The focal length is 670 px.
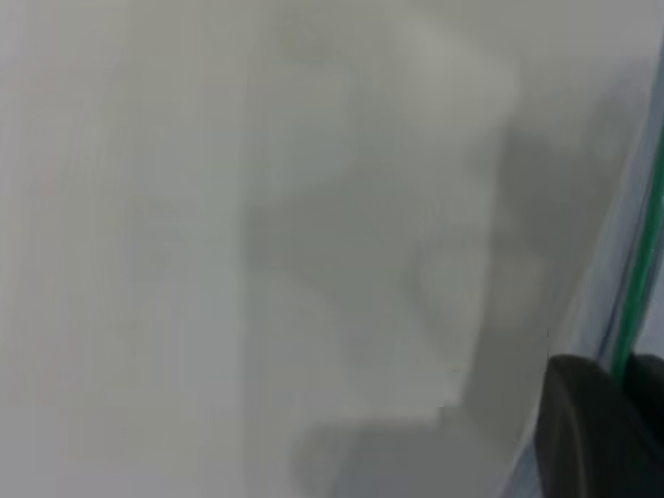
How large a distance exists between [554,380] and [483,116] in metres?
0.20

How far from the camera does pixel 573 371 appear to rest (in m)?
0.12

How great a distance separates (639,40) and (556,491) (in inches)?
9.71

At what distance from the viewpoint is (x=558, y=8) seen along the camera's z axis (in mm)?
308

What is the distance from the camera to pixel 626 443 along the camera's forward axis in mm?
95

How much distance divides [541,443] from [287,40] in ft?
0.79

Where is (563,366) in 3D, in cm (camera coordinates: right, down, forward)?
(4.2, 2.1, 12.1)

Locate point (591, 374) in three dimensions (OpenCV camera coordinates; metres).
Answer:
(0.045, 0.022, 0.118)

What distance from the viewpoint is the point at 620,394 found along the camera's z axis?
0.360 ft

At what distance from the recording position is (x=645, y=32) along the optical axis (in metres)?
0.30

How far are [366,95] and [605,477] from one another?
9.44 inches

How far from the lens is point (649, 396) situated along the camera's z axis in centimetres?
11.0

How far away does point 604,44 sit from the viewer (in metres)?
0.30

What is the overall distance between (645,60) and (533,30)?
0.05 metres

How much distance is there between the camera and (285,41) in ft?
1.04

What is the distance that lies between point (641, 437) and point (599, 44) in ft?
0.80

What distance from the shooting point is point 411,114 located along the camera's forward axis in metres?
0.30

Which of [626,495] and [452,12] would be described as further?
[452,12]

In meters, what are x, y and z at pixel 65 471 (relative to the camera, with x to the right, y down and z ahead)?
(-0.105, 0.088, 0.269)
